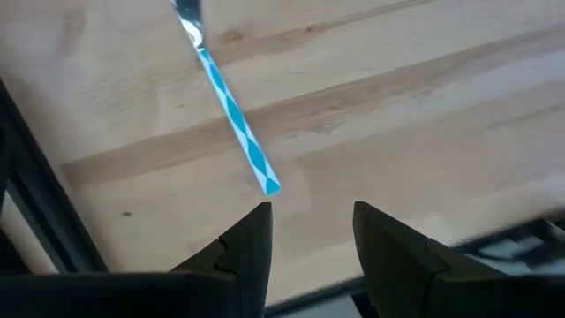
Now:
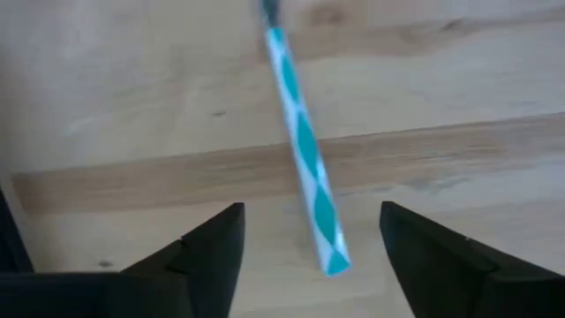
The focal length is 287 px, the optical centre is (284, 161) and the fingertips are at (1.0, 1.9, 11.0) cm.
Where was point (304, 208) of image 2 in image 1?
[244, 156]
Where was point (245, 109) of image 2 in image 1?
[195, 100]
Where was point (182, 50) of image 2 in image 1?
[149, 71]
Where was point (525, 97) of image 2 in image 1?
[366, 65]
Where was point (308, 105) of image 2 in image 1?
[232, 92]
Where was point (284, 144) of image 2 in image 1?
[223, 118]
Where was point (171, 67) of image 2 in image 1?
[144, 82]
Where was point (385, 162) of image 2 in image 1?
[289, 119]
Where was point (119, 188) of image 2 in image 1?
[127, 162]
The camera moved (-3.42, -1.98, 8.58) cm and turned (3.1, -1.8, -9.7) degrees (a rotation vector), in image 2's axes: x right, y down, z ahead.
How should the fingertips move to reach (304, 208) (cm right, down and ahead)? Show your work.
In image 1: (244, 156)
Lens distortion: small
With the camera's turn undone = (244, 156) rotated by (-3.1, 1.8, 9.7) degrees = (253, 166)
Disparity in x = 253 - 304 = -51 px
Pixels from centre = 253 - 284 = -31 px
Depth = (focal length * move right - pixels from centre * move ahead) / disparity = (287 * (-3.42) - (-31) * 8.58) / (-51) = (-981.54 - (-265.98)) / (-51) = -715.56 / (-51) = 14.0 cm
Right of the camera = (x - centre x) * depth / focal length = (304 - 284) * 14.0 / 287 = 1.0 cm
Down from the camera = (y - centre y) * depth / focal length = (208 - 161) * 14.0 / 287 = 2.3 cm
From the fingertips = (right, down, depth) - fingertips = (1.0, 2.3, 14.0) - (1.0, 1.9, 11.0) = (0.0, 0.4, 3.0) cm
Between the fingers? no
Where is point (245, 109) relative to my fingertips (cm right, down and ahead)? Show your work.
In image 1: (195, 100)
Lens distortion: small
With the camera's turn undone = (195, 100) rotated by (-3.1, 1.8, 9.7) degrees = (216, 103)
Disparity in x = 216 - 245 = -29 px
Pixels from centre = 216 - 284 = -68 px
Depth = (focal length * move right - pixels from centre * move ahead) / disparity = (287 * (-3.42) - (-68) * 8.58) / (-29) = (-981.54 - (-583.44)) / (-29) = -398.1 / (-29) = 13.7 cm
Right of the camera = (x - centre x) * depth / focal length = (245 - 284) * 13.7 / 287 = -1.9 cm
Down from the camera = (y - centre y) * depth / focal length = (109 - 161) * 13.7 / 287 = -2.5 cm
From the fingertips = (right, down, depth) - fingertips = (-1.9, -2.5, 13.7) - (1.0, 1.9, 11.0) = (-2.9, -4.4, 2.7) cm
Between the fingers? no
